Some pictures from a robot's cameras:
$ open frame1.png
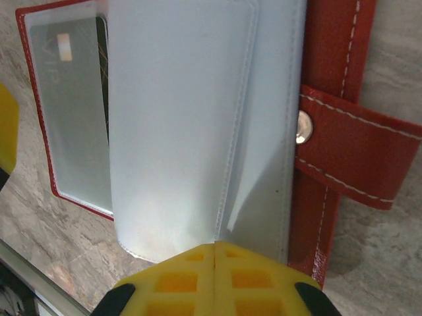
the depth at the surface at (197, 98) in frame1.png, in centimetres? approx. 7.9 centimeters
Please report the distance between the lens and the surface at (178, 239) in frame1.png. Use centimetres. approx. 9.7 centimeters
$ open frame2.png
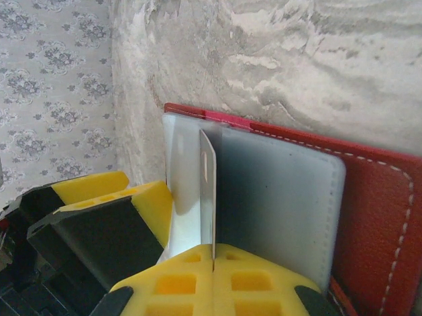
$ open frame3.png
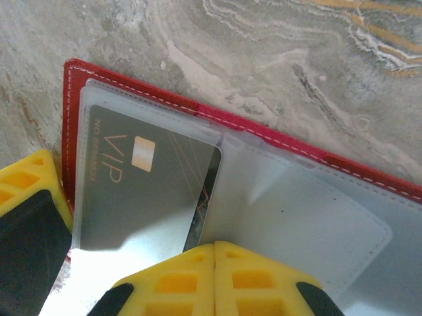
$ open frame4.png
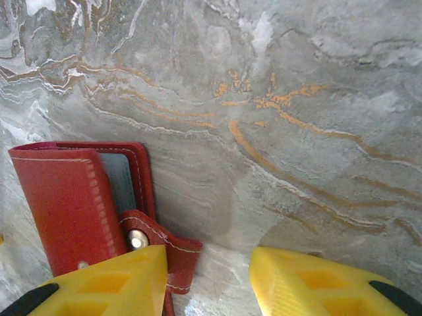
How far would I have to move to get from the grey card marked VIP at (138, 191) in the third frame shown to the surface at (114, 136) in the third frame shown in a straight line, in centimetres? approx. 2.4 centimeters
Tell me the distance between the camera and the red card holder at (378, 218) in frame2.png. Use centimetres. approx. 5.8 centimeters
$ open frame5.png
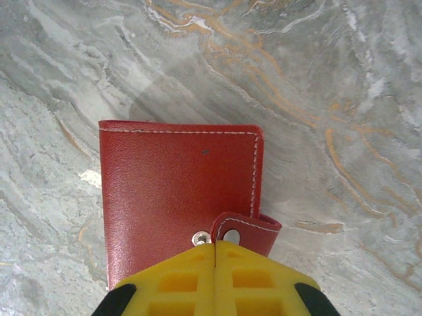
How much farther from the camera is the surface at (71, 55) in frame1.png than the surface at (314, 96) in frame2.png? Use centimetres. 3.8 centimeters
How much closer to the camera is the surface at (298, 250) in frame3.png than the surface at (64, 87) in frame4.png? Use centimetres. 2.8 centimeters
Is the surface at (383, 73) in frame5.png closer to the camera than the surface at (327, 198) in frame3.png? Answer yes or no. no
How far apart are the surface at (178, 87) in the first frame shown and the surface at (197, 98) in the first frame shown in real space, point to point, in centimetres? approx. 0.7 centimeters
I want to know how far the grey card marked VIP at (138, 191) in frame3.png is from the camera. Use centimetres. approx. 10.6 centimeters
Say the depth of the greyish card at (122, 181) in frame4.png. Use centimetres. approx. 10.1 centimeters
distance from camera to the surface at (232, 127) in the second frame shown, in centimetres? approx. 10.6 centimeters
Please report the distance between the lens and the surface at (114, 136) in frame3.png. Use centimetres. approx. 10.3 centimeters
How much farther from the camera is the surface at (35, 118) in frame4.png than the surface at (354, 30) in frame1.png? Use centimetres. 7.4 centimeters
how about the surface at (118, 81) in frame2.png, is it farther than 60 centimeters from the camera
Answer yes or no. no
